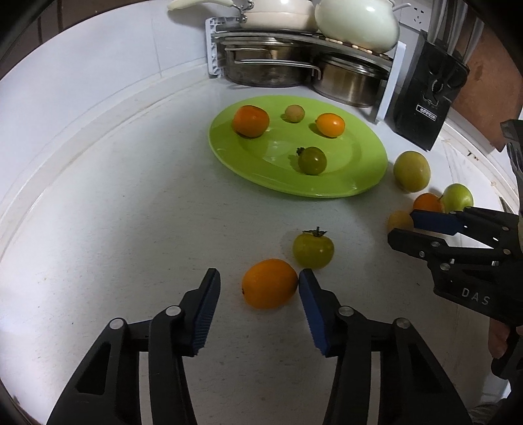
How wide does the hand have to open to take the green tomato seen at 313,250? Answer in a sentence.
My estimate is 1.1 inches.
How wide is the orange seen at 269,283, for grasping purposes? Tell me briefly.
Something like 1.4 inches.
Ranking the green tomato seen at 313,250 and the green fruit seen at 411,170 by distance from the camera, which comes out farther? Answer in a sentence.
The green fruit, it's more distant.
Which is farther out, the green plate seen at 265,160 or the orange seen at 269,283? Answer in a sentence.
The green plate, it's more distant.
Using depth, how far is the green fruit seen at 411,170 from the green plate seen at 265,160? Tell me briefly.
Approximately 6.4 inches.
Roughly how far is the orange seen at 269,283 from the green tomato seen at 313,250 in the actual scene? Tell me briefly.
approx 1.5 inches
